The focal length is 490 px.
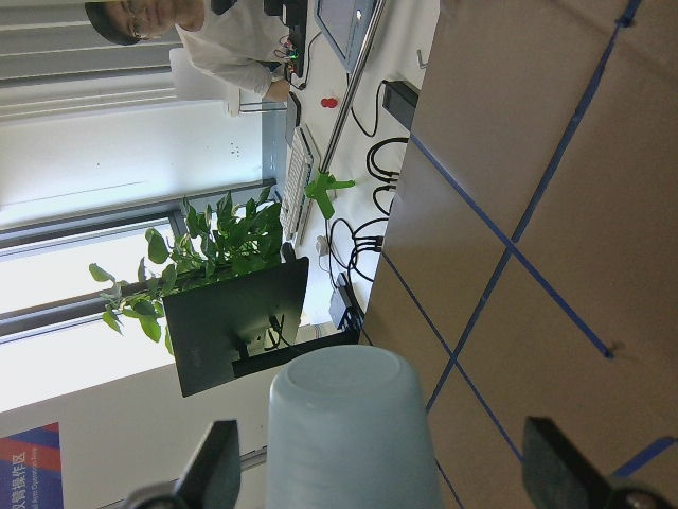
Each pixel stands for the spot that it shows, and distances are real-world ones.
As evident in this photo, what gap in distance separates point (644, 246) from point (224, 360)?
0.996 m

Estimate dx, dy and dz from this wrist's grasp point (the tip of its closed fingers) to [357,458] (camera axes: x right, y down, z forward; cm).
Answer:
(-0.6, 1.0, 0.3)

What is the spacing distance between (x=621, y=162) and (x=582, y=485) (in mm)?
385

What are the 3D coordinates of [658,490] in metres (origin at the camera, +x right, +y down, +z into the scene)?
(0.300, 0.223, 0.462)

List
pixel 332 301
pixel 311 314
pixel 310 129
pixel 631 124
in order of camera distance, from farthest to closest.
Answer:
pixel 311 314 → pixel 332 301 → pixel 310 129 → pixel 631 124

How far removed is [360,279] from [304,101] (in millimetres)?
487

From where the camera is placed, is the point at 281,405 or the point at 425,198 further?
the point at 425,198

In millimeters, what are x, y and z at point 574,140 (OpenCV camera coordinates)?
(218, -106, 459)

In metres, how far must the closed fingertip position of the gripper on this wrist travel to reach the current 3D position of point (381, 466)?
0.014

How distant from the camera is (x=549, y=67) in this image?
46.7 centimetres

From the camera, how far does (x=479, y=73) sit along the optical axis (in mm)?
557

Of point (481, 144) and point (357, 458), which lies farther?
point (481, 144)

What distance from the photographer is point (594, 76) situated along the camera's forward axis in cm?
42.5

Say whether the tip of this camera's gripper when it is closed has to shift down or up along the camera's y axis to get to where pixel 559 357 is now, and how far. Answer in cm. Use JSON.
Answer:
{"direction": "down", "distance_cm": 5.6}

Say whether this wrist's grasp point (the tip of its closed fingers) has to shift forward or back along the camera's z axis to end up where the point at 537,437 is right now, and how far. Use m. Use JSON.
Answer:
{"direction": "back", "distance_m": 0.025}

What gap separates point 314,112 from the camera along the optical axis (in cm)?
122.4

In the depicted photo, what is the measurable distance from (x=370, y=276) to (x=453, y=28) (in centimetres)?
58.3

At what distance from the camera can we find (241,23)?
147.4 centimetres

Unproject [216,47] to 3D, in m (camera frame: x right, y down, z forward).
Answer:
(-0.381, -0.635, 1.508)

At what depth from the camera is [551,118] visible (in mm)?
479

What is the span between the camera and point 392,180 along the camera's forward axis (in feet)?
2.863

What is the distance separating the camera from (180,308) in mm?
999

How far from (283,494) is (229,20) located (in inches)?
60.33

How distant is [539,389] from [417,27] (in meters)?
0.554

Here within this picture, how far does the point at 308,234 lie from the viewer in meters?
1.487

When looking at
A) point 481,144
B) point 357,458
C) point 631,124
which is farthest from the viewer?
point 481,144

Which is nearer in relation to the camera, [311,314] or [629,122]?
[629,122]
